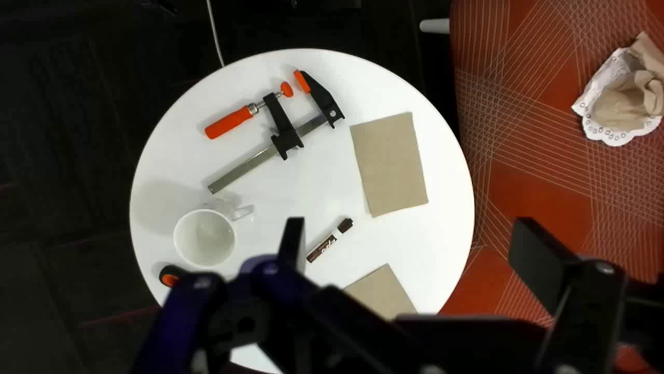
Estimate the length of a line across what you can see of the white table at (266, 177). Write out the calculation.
True size: about 57.5 cm
Opposite edges: (136, 172), (471, 185)
Apparent size = sqrt((471 - 136)^2 + (185 - 172)^2) = 335 px
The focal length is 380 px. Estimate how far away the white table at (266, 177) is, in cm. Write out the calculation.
Distance = focal length * true size / apparent size = 380 * 57.5 / 335 = 65.2 cm
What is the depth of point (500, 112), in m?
0.985
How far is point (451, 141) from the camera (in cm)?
66.5
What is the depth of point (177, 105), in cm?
60.4
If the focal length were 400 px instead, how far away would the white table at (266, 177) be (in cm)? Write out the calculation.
Distance = focal length * true size / apparent size = 400 * 57.5 / 335 = 68.7 cm
